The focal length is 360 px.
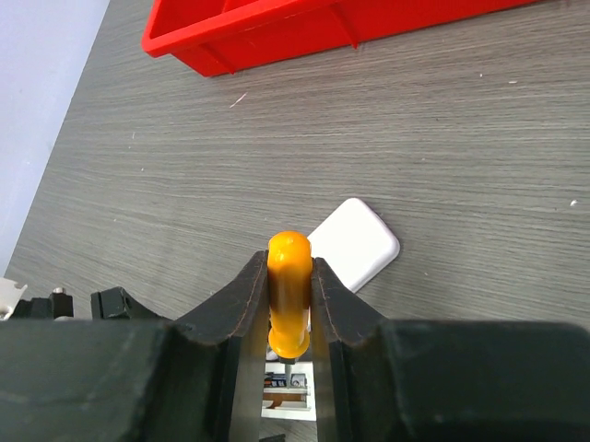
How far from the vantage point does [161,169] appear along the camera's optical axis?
0.423 m

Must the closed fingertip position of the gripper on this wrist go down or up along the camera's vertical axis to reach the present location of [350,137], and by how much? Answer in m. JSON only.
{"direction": "up", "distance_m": 0.086}

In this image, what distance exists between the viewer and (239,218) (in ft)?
1.104

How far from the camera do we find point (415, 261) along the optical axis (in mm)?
241

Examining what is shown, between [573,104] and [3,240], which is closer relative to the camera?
[573,104]

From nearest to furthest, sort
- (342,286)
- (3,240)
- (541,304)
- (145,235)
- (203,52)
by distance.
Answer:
(342,286), (541,304), (203,52), (145,235), (3,240)

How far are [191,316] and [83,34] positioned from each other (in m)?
0.791

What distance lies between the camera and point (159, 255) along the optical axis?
38.4 cm

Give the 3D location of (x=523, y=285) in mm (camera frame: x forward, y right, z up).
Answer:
(205, 130, -37)

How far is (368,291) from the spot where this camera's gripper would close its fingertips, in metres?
0.120

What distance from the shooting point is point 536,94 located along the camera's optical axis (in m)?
0.228

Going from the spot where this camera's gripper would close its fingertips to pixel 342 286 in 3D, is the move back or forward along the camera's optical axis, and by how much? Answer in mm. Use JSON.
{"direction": "back", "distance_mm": 42}

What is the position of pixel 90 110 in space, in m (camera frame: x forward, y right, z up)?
(0.570, -0.328, 0.177)

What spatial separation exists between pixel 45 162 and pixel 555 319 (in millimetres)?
766

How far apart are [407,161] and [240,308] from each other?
209 millimetres

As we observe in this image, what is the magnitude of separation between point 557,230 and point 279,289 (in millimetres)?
173

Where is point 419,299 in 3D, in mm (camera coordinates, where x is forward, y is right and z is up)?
(233, 80, -51)

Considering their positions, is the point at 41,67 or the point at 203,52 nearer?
the point at 203,52

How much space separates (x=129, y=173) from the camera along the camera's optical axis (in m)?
0.458

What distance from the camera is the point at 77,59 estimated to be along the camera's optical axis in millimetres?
669

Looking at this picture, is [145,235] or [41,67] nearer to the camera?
[145,235]

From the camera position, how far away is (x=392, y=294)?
0.244 m

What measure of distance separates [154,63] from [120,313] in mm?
412

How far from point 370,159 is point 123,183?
13.02 inches

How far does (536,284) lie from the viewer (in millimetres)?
202

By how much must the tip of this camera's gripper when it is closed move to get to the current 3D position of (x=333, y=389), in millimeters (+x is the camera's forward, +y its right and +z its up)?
(-93, 9, -9)

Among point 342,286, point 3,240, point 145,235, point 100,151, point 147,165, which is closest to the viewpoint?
point 342,286
